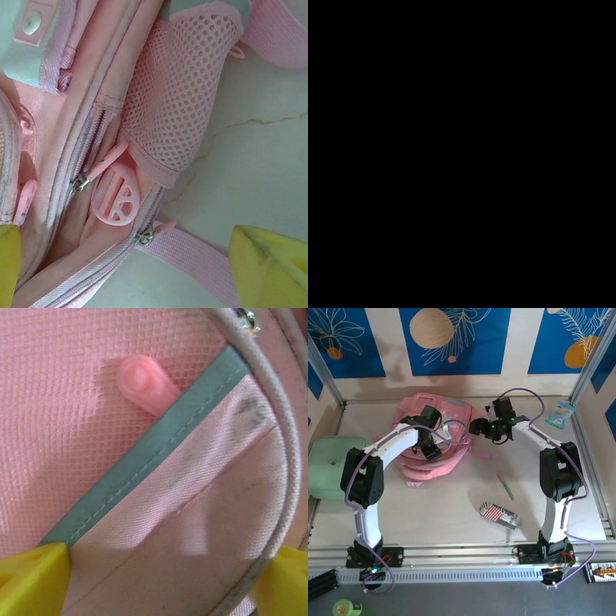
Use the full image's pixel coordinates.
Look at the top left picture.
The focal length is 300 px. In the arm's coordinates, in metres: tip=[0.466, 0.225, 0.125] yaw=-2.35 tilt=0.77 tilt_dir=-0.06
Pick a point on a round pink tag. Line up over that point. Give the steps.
Round pink tag: pixel (119, 202)
Going straight down, the gripper lands at: (218, 202)
Error right in the image ≈ -0.039 m
Error up in the image ≈ 0.002 m
Image right, in the arm's axes = (cos(yaw), sin(yaw)) = (cos(-2.35), sin(-2.35)) = (-0.703, -0.711)
Image up, in the arm's axes = (-sin(yaw), cos(yaw)) = (0.711, -0.703)
Move = error right × image right + error up × image up = -0.039 × (-0.703, -0.711) + 0.002 × (0.711, -0.703) = (0.029, 0.026) m
Target = tip + move = (0.466, 0.225) + (0.029, 0.026) = (0.495, 0.251) m
Length of the move = √(0.029² + 0.026²) = 0.039 m
Lined up before moving (within 0.02 m)? 0.039 ≥ 0.02, so no
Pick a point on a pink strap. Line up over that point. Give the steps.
Pink strap: pixel (305, 36)
Going straight down, the gripper lands at: (218, 202)
Error right in the image ≈ 0.051 m
Error up in the image ≈ 0.088 m
Image right, in the arm's axes = (cos(yaw), sin(yaw)) = (cos(-2.35), sin(-2.35)) = (-0.703, -0.711)
Image up, in the arm's axes = (-sin(yaw), cos(yaw)) = (0.711, -0.703)
Move = error right × image right + error up × image up = 0.051 × (-0.703, -0.711) + 0.088 × (0.711, -0.703) = (0.027, -0.098) m
Target = tip + move = (0.466, 0.225) + (0.027, -0.098) = (0.493, 0.127) m
Length of the move = √(0.027² + (-0.098)²) = 0.102 m
Lined up before moving (within 0.02 m)? 0.102 ≥ 0.02, so no
